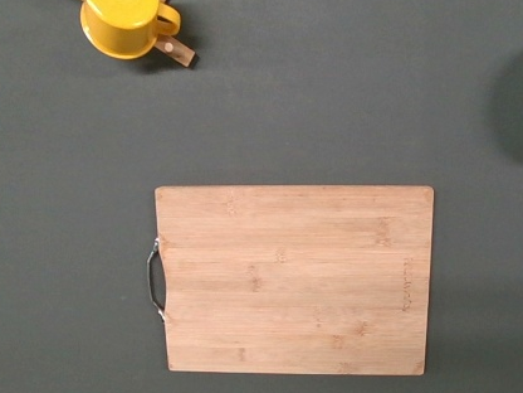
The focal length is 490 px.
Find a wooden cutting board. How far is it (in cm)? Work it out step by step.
Position in the image: (292, 280)
Endpoints: (165, 280), (429, 280)
Apparent size = 429 - 165 = 264 px
True size ≈ 32.7 cm
Distance = focal length × true size / apparent size = 490 × 32.7 / 264 = 60.7 cm
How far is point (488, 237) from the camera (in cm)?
59.0
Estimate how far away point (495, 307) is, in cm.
60.9
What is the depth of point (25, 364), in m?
0.66
